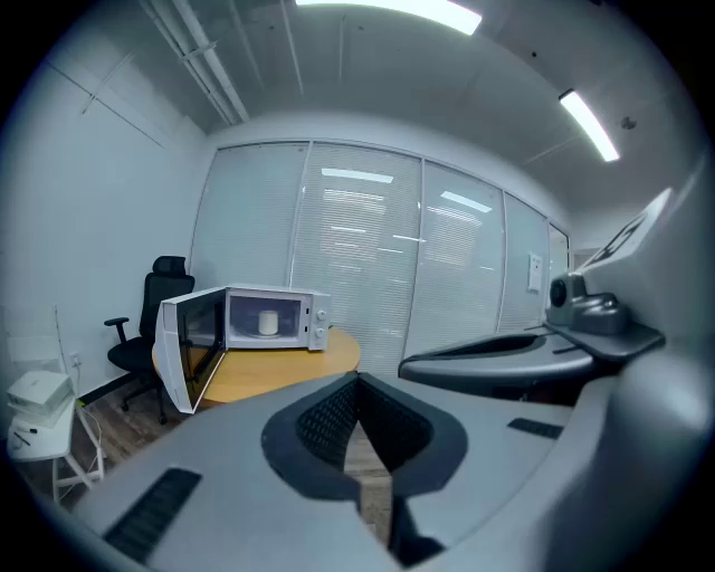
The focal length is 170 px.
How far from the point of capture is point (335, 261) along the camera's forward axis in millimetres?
1426

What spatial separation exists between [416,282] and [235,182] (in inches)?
80.04

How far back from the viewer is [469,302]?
1550mm

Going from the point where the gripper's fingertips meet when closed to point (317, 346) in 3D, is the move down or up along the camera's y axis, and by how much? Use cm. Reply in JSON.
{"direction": "down", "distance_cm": 21.3}

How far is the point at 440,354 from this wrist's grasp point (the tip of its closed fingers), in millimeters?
51

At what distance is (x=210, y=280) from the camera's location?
1.34 meters

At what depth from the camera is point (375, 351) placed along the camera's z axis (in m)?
1.49

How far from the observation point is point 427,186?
1466 millimetres

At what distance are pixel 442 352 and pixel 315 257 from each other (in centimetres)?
140.1

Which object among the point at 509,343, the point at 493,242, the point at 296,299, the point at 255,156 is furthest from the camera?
the point at 493,242

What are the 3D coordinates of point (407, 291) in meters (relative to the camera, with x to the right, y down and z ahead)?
(0.450, 0.036, 1.486)

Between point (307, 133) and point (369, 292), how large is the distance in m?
1.74

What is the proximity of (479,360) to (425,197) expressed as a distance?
1.77 m

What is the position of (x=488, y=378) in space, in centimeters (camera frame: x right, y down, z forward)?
(6.6, 4.6, 6.6)

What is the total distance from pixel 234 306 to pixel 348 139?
70.48 inches

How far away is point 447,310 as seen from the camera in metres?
1.53

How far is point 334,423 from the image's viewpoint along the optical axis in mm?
77

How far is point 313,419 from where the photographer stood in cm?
6.3

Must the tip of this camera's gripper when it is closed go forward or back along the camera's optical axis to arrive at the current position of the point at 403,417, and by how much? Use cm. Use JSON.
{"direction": "back", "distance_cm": 4.5}

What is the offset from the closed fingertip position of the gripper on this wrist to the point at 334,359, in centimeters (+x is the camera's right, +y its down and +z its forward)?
(-10.5, 25.6, 57.5)

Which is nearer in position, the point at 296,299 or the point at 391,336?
the point at 296,299

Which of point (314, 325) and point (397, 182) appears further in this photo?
point (397, 182)

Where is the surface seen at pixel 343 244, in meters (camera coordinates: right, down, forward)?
(-0.119, -0.371, 1.425)

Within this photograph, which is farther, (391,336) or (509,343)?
(391,336)

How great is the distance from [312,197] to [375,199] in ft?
1.89

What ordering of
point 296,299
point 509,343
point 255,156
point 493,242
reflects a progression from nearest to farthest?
point 509,343, point 296,299, point 255,156, point 493,242

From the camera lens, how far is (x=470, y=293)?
1.55 metres
